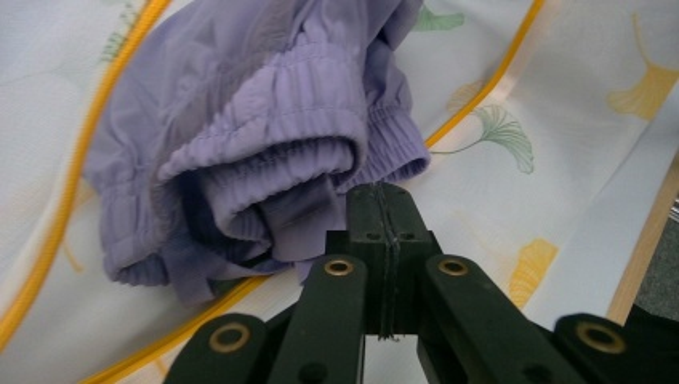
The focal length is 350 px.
Input: How much distance lies between pixel <385, 346> and pixel <223, 240>, point to point?
[A] 73 millimeters
[B] 110 millimeters
Output: A
Input: Give me the range from the camera to pixel <490, 146>.
[A] 190 millimeters
[B] 89 millimeters
Output: A
Input: Which of pixel <647, 160> and pixel <223, 240> is at the greater distance from the camera?
[A] pixel <223, 240>
[B] pixel <647, 160>
Output: B
Input: distance camera pixel <412, 264>
[A] 234 millimeters
[B] 74 millimeters
[C] 132 millimeters
[D] 42 millimeters
Output: B
Input: Compute the depth of pixel <108, 327> in camera coordinates.
[A] 70 millimeters
[B] 129 millimeters
Output: B
Input: which one closer to camera, pixel <385, 346> or pixel <162, 202>?
[A] pixel <162, 202>
[B] pixel <385, 346>
Output: A
Input: How far would I have to move to get from pixel <108, 327> to pixel <647, 160> in a straight line?
[A] 140 millimeters
[B] 530 millimeters
[C] 1031 millimeters
[D] 273 millimeters
Output: D
